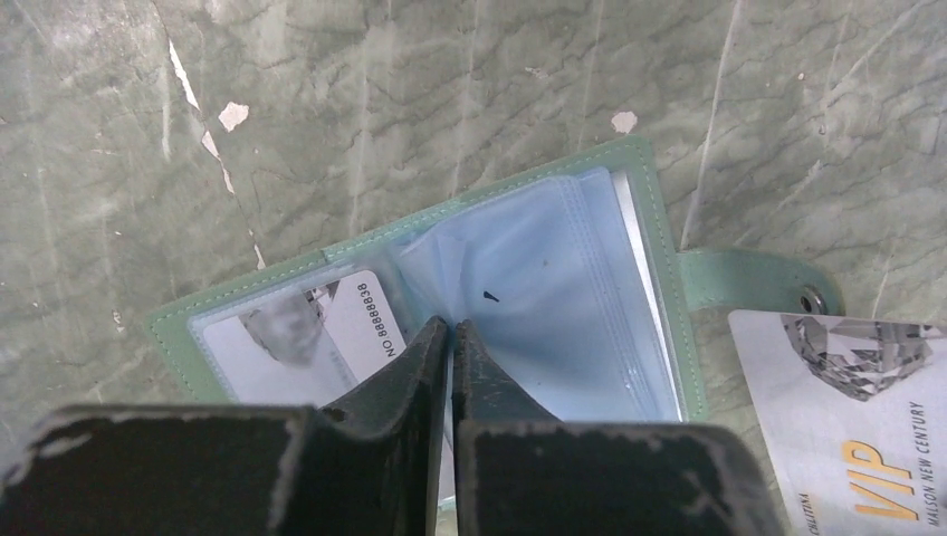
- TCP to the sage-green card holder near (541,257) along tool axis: 0.6 inches
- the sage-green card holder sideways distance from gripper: 1.1 inches to the right
